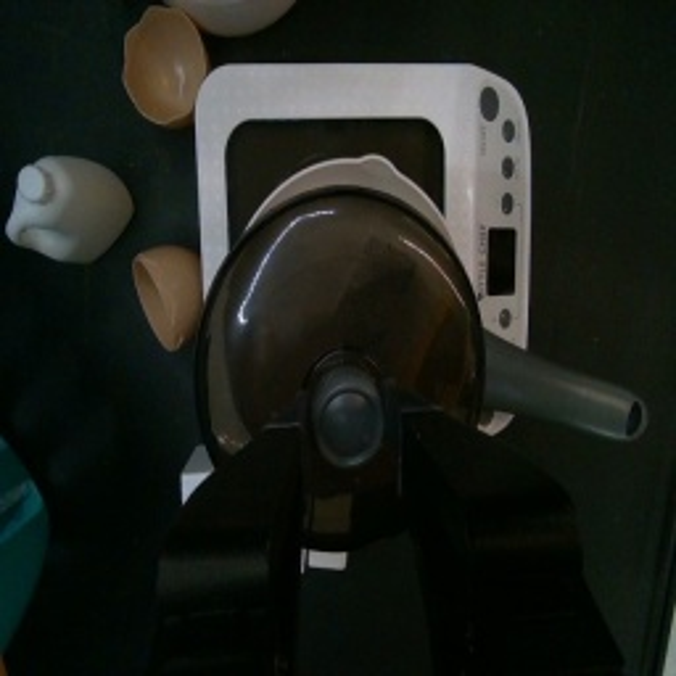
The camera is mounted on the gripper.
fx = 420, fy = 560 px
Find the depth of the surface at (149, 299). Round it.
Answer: 24 cm
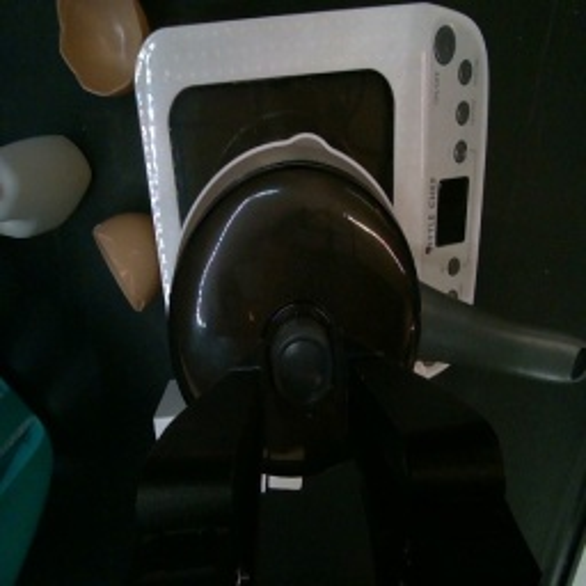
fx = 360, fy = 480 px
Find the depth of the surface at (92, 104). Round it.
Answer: 21 cm
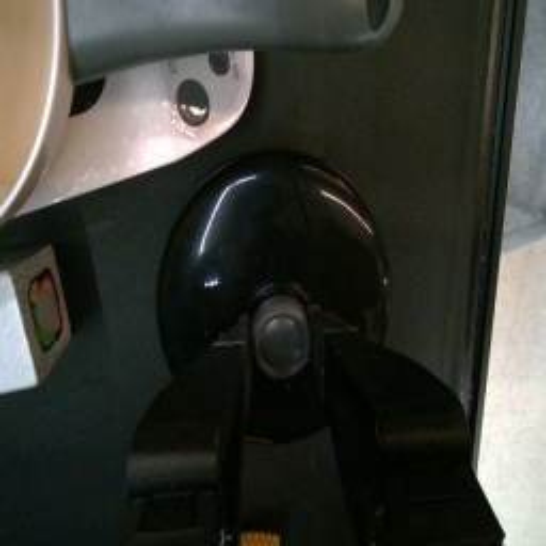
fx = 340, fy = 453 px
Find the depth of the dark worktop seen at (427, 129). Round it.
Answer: 18 cm
